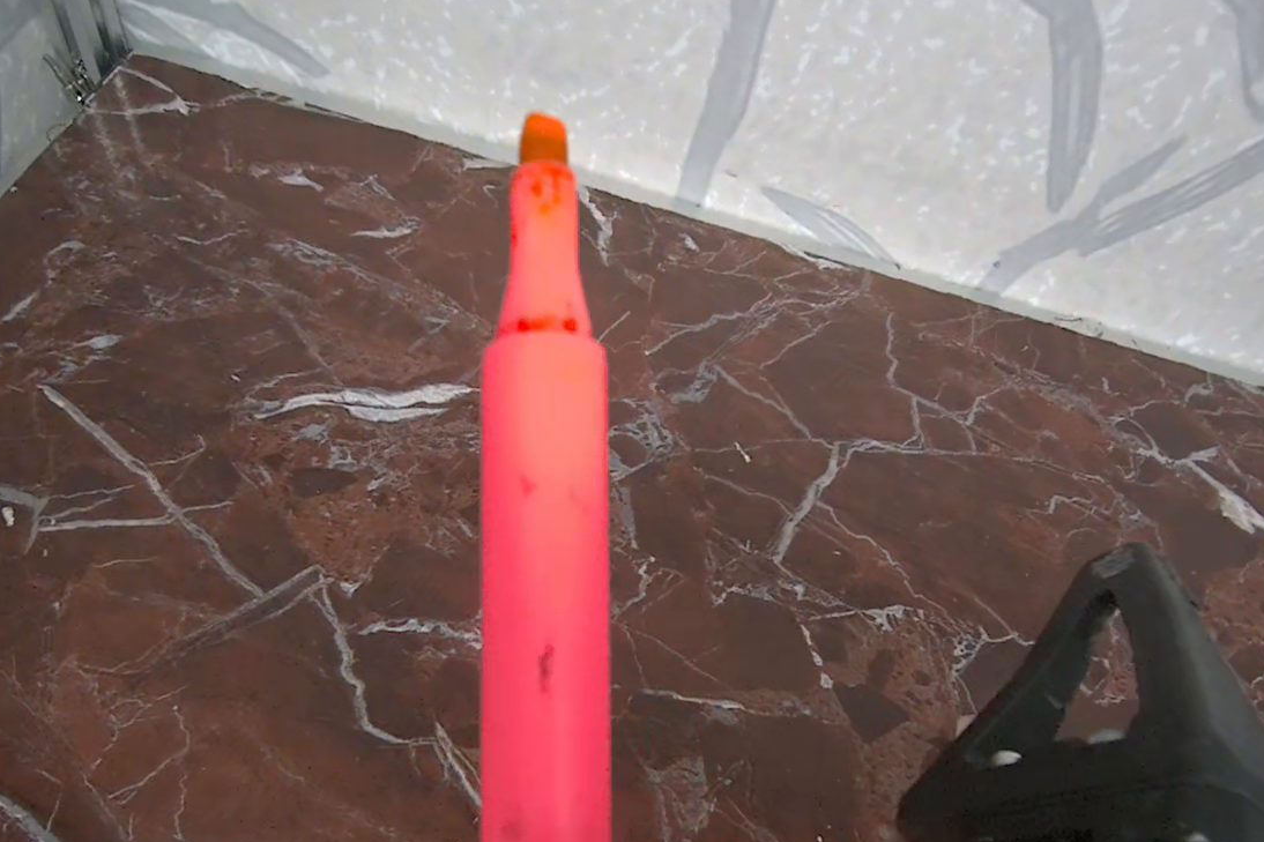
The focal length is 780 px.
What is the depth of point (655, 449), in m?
0.380
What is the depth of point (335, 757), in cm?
28.7
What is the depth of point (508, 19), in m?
0.446
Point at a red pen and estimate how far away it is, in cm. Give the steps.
Pixel: (543, 501)
Opposite edges: (482, 665), (608, 665)
Span in pixels = 608 - 482 = 126 px
Real span: about 1.4 cm
Depth = focal length * real span / span in pixels = 780 * 1.4 / 126 = 8.7 cm
